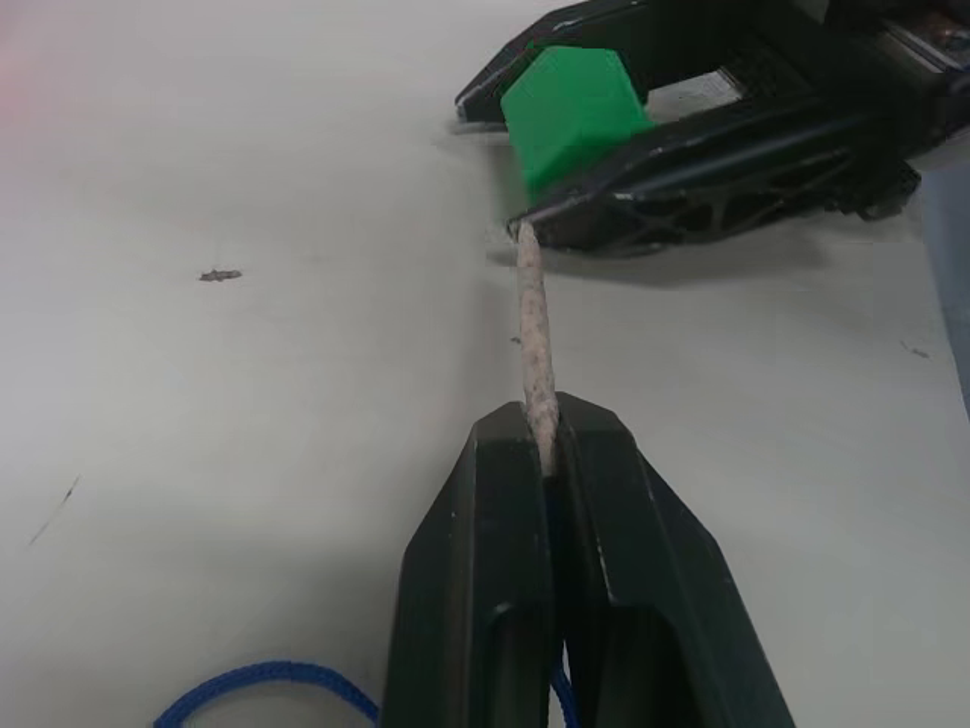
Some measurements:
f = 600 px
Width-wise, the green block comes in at 3 cm.
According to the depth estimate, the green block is 12 cm from the camera.
